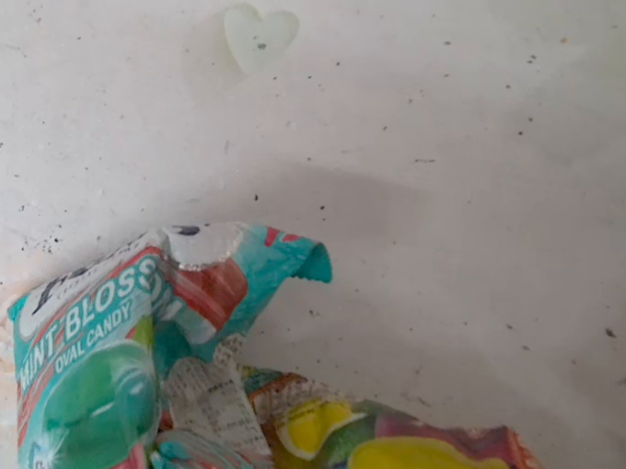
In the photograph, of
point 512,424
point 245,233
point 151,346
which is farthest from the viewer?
point 512,424

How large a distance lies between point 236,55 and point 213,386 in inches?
5.42

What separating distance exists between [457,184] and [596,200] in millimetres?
45

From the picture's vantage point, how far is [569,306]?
25.4 cm

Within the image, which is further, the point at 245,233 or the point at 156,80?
the point at 156,80

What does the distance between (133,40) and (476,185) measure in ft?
0.513

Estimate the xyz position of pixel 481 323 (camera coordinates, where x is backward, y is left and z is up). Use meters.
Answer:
(-0.250, -0.055, -0.029)

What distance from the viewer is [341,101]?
0.893 ft

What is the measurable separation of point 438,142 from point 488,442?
11.5 cm

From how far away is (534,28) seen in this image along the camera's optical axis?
284mm

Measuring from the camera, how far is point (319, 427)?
0.660 feet

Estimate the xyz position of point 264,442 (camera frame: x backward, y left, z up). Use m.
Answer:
(-0.206, 0.017, -0.063)

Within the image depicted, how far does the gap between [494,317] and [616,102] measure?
0.092m

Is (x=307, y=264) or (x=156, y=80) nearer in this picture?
(x=307, y=264)

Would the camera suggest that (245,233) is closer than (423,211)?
Yes

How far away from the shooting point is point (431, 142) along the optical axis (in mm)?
269

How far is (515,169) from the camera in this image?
26.7 centimetres

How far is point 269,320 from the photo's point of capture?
0.246 m

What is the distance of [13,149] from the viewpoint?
0.259 meters

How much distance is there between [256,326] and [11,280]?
105 millimetres

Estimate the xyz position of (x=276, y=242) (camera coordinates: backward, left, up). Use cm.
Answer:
(-19.9, 1.3, -0.3)

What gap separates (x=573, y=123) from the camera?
273mm

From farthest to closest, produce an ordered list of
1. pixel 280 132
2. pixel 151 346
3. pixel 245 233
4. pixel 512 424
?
pixel 280 132 → pixel 512 424 → pixel 245 233 → pixel 151 346
